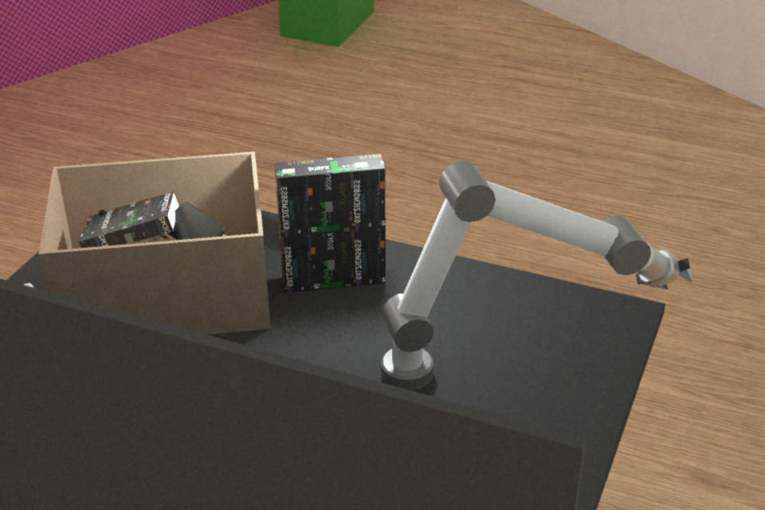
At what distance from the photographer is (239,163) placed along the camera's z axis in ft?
7.785

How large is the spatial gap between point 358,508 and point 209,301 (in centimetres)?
64.2

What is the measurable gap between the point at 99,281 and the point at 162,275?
11.4 centimetres

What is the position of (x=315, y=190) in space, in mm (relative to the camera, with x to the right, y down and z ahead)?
(-126, -122, 2218)

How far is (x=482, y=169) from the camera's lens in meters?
4.444

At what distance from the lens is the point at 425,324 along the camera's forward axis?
2036mm

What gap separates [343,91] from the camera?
4960 mm

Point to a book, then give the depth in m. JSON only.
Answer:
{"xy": [131, 222], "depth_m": 2.221}

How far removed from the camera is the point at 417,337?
2.048m

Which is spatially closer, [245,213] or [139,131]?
[245,213]

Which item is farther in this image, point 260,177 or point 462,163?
point 260,177

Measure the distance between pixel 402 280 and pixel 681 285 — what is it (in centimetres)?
174.6

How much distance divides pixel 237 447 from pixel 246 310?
0.525 m

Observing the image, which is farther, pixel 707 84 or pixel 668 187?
pixel 707 84

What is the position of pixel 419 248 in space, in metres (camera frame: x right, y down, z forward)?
(0.078, -0.014, 2.473)

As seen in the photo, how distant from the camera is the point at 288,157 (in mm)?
4522

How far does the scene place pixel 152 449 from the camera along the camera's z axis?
1816 mm

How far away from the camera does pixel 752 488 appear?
312.2cm
